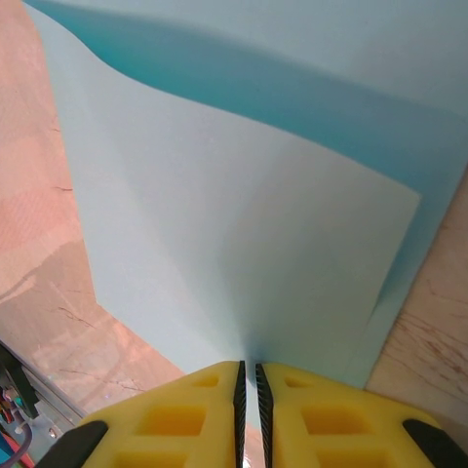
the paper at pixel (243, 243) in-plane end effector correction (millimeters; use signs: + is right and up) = (-2, 37)
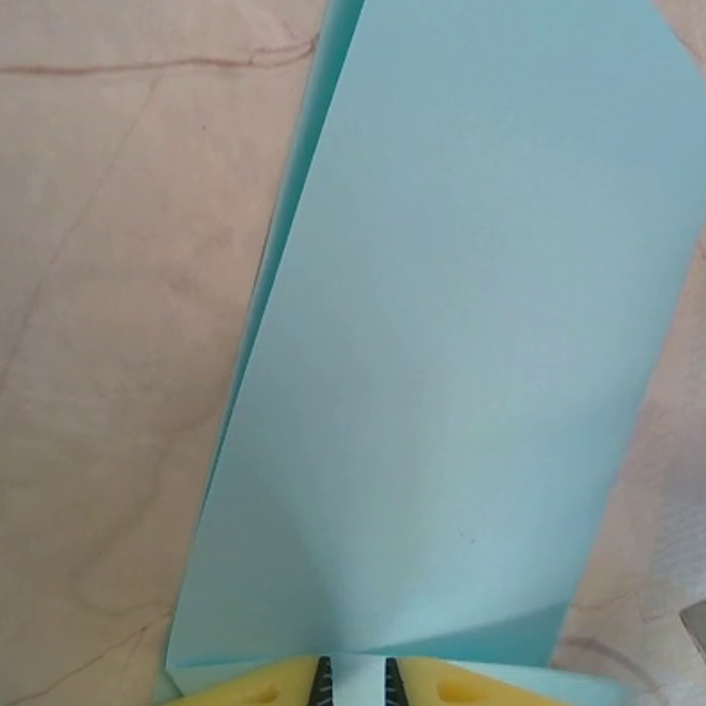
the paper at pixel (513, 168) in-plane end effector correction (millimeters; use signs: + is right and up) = (22, 62)
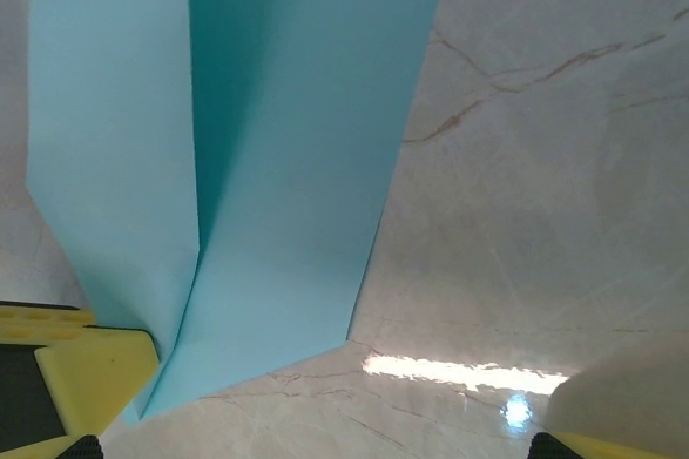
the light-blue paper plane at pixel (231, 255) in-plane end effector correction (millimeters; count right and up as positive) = (-25, 18)
